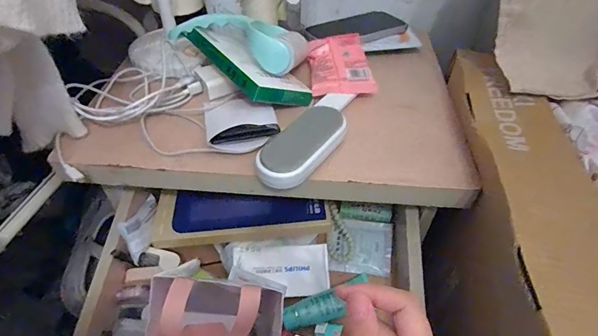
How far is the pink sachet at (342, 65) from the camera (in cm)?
47.7
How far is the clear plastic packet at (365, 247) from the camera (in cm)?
49.5
